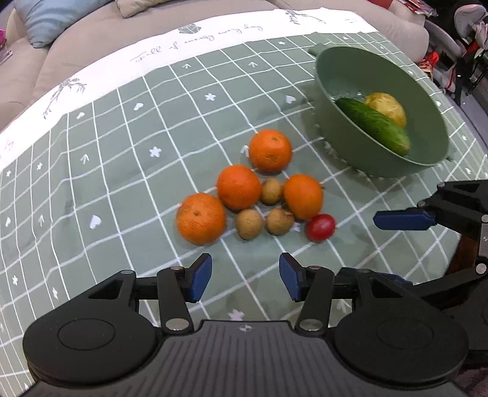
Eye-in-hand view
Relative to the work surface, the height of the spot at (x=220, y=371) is 16.4 cm.
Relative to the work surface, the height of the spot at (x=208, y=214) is 3.4 cm.
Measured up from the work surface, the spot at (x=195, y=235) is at 2.6 cm.
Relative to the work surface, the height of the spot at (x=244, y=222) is 1.8 cm.
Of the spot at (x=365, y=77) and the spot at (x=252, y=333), the spot at (x=365, y=77) is lower.
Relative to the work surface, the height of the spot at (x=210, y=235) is 2.4 cm.
